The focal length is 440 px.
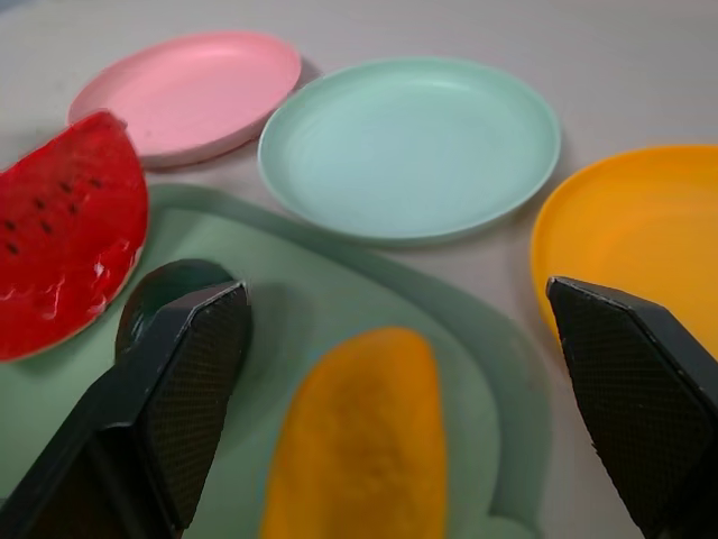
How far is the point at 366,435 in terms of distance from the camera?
14.6 centimetres

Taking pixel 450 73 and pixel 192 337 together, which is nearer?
pixel 192 337

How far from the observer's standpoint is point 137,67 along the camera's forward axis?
16.11 inches

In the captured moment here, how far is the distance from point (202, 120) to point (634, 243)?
326 millimetres

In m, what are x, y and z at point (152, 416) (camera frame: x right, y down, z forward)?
(-0.027, 0.020, 0.058)

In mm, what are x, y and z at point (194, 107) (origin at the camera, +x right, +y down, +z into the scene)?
(-139, -142, 386)

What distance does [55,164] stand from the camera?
0.222 meters

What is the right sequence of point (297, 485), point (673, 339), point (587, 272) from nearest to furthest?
1. point (673, 339)
2. point (297, 485)
3. point (587, 272)

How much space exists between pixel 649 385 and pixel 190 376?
0.071 meters

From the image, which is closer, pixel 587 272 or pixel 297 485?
pixel 297 485

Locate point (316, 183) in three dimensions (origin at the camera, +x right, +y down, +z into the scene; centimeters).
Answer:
(-2.4, -5.7, 29.7)

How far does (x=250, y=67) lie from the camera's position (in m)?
0.410

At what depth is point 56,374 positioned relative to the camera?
0.232 meters

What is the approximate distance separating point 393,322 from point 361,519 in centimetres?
10.2

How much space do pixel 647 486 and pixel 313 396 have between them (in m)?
0.110

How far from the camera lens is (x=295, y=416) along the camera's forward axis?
0.519ft

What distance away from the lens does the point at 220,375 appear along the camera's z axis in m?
0.083

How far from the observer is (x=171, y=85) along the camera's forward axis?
41.9cm

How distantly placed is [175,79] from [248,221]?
0.766 feet

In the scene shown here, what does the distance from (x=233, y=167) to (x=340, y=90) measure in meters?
0.105

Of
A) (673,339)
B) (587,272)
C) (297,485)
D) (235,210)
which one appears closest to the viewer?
(673,339)

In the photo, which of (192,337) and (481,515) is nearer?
(192,337)

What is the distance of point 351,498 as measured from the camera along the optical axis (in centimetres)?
13.7
